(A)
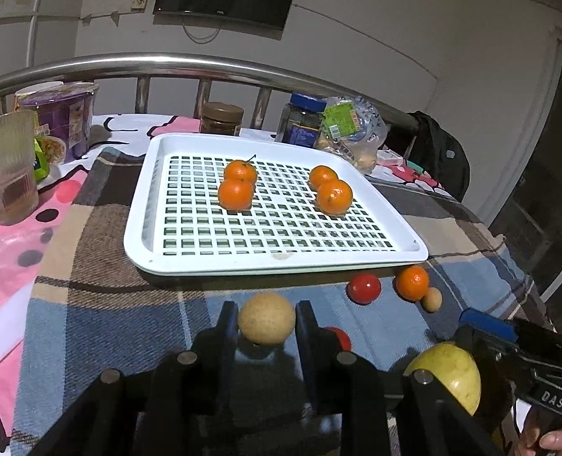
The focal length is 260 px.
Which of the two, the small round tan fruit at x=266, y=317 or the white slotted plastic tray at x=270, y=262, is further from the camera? The white slotted plastic tray is the more distant one.
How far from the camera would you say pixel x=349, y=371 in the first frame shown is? Approximately 2.8 in.
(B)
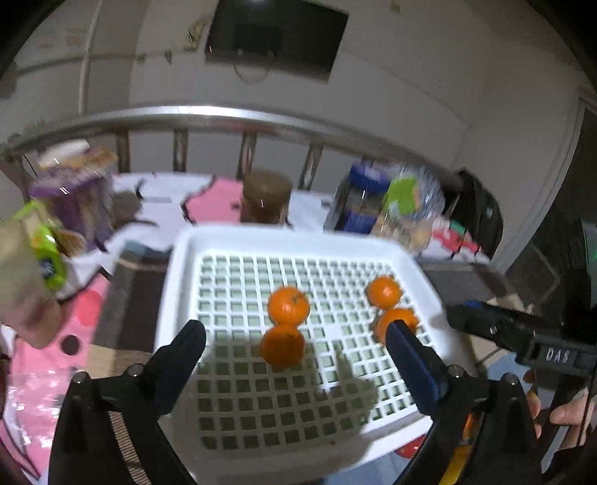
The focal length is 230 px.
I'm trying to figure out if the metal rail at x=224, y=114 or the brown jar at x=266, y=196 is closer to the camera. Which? It's the brown jar.
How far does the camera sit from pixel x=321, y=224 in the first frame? It's roughly 11.7 in from the lens.
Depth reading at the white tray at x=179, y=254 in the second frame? I'd estimate 8.3 in.
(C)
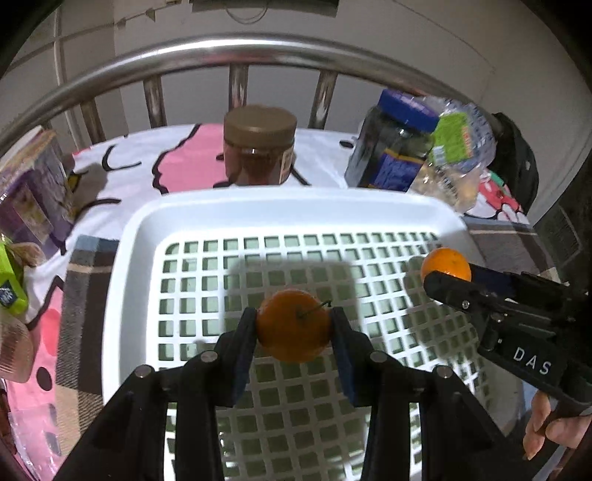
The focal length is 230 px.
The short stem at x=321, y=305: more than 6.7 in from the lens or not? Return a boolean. False
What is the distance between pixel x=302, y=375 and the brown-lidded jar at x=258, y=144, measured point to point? About 7.2 in apart.
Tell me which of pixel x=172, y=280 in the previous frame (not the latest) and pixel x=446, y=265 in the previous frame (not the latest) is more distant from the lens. Pixel x=446, y=265 in the previous frame (not the latest) is deeper.
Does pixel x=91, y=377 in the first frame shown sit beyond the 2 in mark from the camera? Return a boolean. True
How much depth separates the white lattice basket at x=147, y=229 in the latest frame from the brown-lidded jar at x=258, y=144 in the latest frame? Something like 1.5 in.
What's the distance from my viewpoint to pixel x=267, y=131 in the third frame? The camera is 6.9 in from pixel x=267, y=131 in the third frame.
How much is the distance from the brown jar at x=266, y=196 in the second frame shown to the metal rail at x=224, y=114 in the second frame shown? That's roughly 8.7 in.
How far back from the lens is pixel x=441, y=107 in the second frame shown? 50.8 in.
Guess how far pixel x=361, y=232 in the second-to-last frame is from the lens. Approximately 13.2 in.
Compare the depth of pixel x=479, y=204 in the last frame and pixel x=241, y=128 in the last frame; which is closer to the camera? Pixel x=241, y=128 in the last frame is nearer the lens.
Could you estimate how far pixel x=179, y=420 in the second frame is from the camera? Roughly 4.5 in.
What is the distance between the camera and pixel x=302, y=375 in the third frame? Roughly 5.0 in.
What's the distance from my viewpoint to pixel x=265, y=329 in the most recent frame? 4.0 in, roughly.
